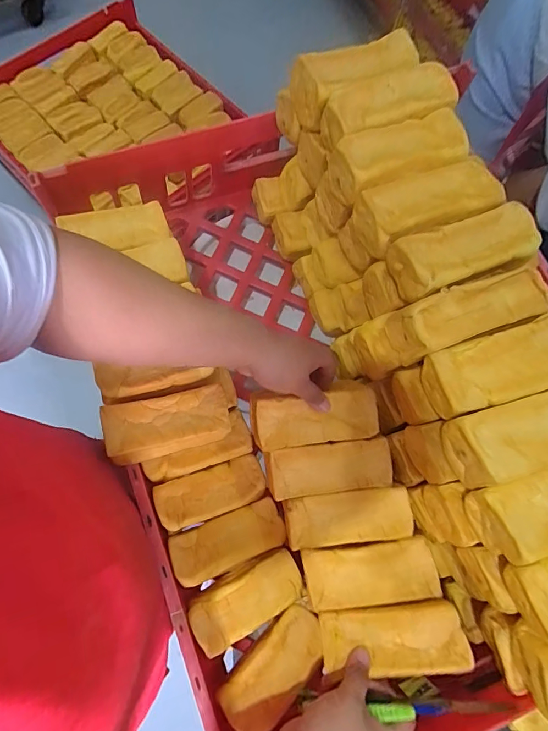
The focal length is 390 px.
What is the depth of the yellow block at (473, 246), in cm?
39.4
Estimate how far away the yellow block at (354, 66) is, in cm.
45.2
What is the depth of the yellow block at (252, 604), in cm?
45.1
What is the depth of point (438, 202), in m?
0.395
